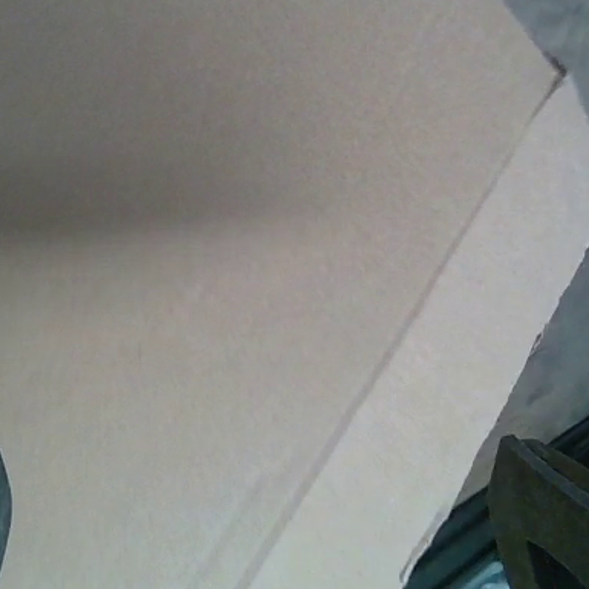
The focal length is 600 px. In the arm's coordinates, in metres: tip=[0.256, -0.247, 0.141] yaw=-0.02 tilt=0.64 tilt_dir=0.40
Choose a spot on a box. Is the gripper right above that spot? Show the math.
Box: at (190, 195)
Spot straight below the gripper: (131, 383)
Gap right in the image ≈ 0.016 m
Gap up in the image ≈ 0.041 m
Image right, in the arm's axes = (cos(yaw), sin(yaw)) = (cos(-0.02), sin(-0.02)) = (1.000, -0.020)
Image up, in the arm's axes = (-sin(yaw), cos(yaw)) = (0.020, 1.000)
Move = gap right · image right + gap up · image up = 0.016 · (1.000, -0.020) + 0.041 · (0.020, 1.000) = (0.017, 0.041) m
New position = tip + move = (0.256, -0.247) + (0.017, 0.041) = (0.273, -0.206) m
Distance to move = √(0.017² + 0.041²) = 0.044 m
Lined up (within 0.02 m)? 0.044 ≥ 0.02, so no
